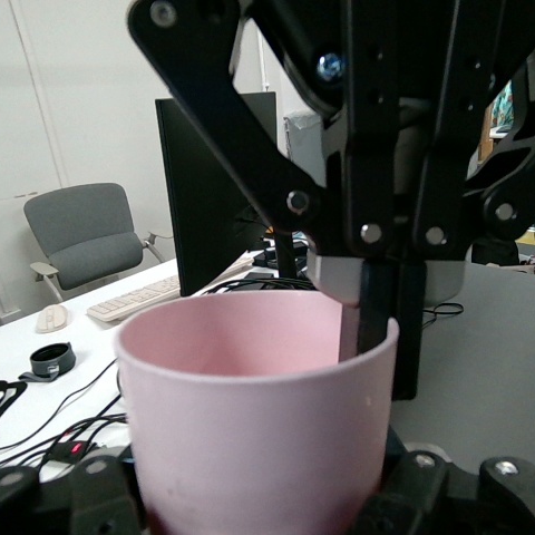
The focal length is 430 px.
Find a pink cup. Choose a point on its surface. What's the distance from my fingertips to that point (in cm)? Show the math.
Where the fingertips would meet: pixel (274, 435), depth: about 16.4 cm
Pink cup: pixel (259, 435), depth: about 8.4 cm
Ahead = object depth - fingertip depth = 8.4 - 16.4 = -8.0 cm
Right of the fingertips: about 0.2 cm
Down from the fingertips: about -3.0 cm
Distance = sqrt(ahead^2 + right^2 + down^2) = sqrt((-8.0)^2 + 0.2^2 + (-3.0)^2) = 8.5 cm
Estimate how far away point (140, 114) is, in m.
2.28
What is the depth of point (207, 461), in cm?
8.7
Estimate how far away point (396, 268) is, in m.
0.12
